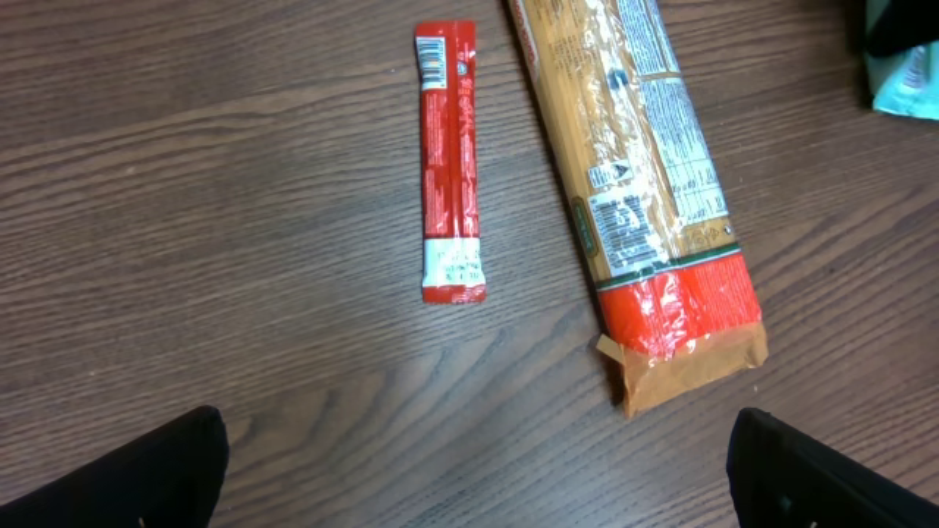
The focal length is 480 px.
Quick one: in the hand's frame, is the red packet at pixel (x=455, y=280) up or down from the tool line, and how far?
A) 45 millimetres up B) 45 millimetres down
B
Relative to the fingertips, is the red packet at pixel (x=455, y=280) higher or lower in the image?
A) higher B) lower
A
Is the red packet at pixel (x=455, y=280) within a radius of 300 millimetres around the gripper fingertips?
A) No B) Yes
B
